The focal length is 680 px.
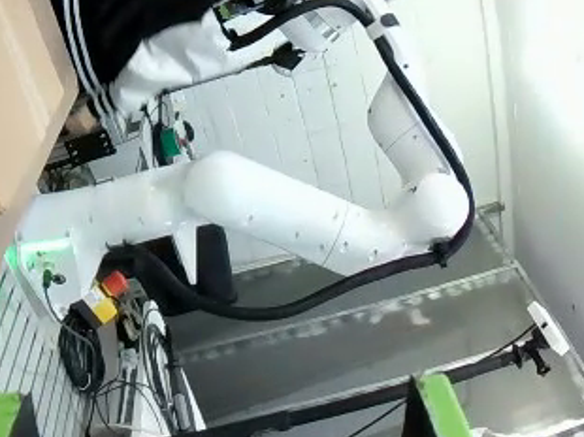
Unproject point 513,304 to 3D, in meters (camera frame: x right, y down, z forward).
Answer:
(1.402, 0.537, 4.146)

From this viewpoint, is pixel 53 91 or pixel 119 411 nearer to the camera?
pixel 53 91

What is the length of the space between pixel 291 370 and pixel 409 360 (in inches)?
27.04

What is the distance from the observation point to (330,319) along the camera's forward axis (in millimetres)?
4132

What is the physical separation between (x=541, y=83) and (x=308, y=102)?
1359 millimetres

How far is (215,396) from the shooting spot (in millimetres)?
3787

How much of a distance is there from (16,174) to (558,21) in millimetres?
3403

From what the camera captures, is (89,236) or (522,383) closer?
(89,236)

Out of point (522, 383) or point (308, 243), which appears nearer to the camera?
point (308, 243)

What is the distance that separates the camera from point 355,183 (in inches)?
169.14

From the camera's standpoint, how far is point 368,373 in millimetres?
3826

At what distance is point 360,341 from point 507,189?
1469mm

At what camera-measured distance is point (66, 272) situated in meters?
1.03

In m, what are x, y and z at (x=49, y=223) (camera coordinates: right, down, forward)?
(-0.371, 0.009, 1.005)

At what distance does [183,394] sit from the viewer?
55.37 inches

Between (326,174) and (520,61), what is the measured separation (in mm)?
1367

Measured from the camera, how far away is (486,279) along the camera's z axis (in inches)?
168.16

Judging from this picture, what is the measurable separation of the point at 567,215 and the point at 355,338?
56.86 inches

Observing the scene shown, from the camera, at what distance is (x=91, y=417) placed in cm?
115.7

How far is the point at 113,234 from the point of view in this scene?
102.2 centimetres

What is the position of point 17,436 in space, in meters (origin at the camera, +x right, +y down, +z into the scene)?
(-0.051, 0.042, 0.118)

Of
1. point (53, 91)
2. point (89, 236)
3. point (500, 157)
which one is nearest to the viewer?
point (53, 91)

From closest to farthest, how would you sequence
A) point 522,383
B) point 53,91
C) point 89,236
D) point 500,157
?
1. point 53,91
2. point 89,236
3. point 522,383
4. point 500,157
